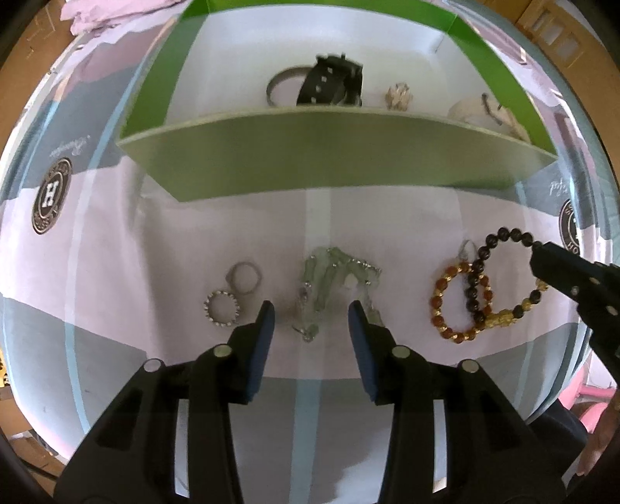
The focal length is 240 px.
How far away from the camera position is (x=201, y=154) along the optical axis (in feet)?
0.301

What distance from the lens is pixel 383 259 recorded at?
14.2 centimetres

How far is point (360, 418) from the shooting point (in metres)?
0.122

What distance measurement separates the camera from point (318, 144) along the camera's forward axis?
97mm

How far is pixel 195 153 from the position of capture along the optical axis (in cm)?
9.0

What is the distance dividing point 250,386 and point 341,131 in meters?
0.101

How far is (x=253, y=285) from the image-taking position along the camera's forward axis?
5.21 inches

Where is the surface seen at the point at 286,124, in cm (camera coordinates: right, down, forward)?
(-0.9, -4.6, 8.1)

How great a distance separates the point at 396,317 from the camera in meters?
0.136

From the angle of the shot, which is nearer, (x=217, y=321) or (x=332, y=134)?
(x=332, y=134)

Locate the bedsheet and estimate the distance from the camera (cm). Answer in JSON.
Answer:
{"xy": [155, 240], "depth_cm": 12.9}

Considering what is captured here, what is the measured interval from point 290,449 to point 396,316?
112 mm

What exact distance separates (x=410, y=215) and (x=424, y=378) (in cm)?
11.2

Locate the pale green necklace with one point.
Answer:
(333, 271)

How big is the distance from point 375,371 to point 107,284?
172 mm

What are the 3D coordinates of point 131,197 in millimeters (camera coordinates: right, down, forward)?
(-120, -33, 125)

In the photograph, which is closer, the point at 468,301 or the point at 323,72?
the point at 323,72

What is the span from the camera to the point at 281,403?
120 mm
